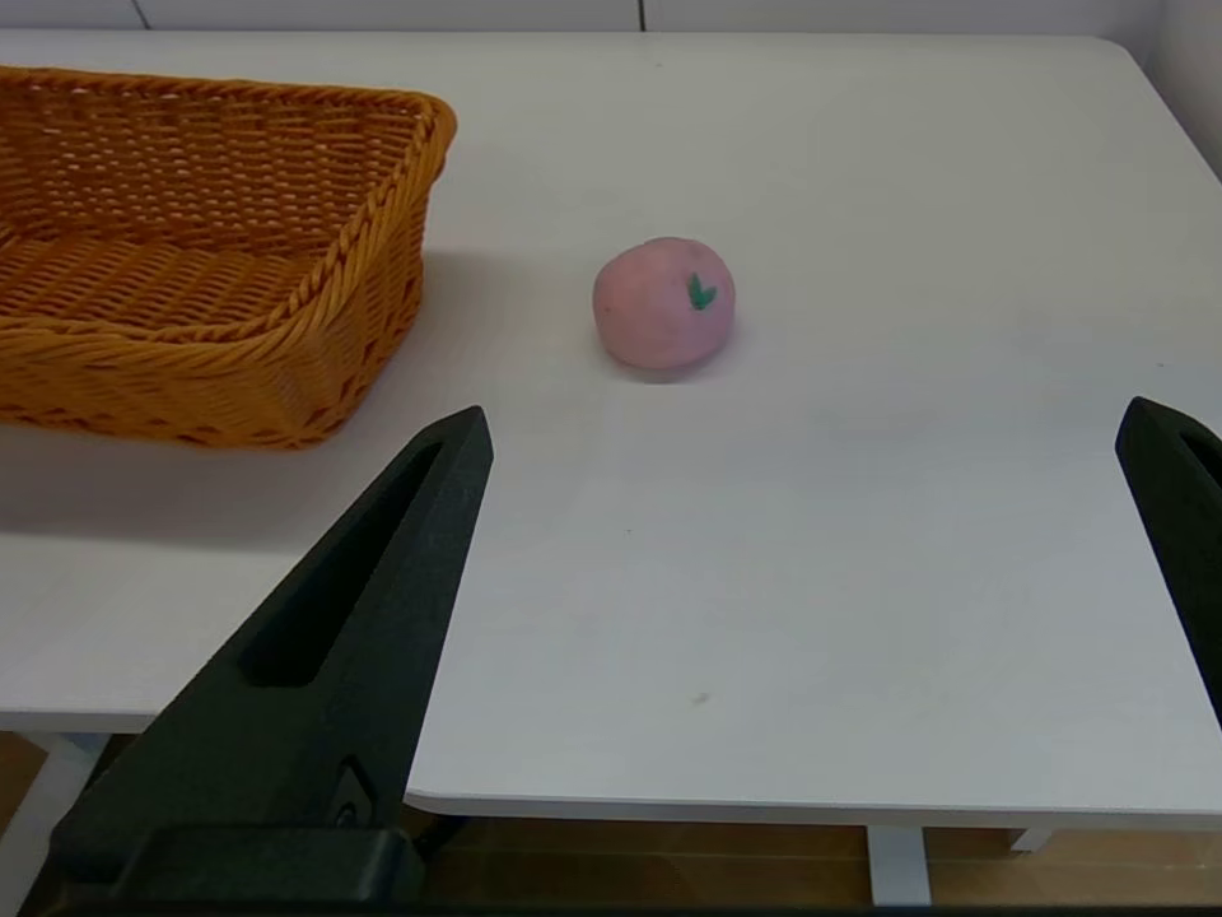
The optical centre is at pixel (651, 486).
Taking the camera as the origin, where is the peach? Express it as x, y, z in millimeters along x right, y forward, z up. (3, 337, 75)
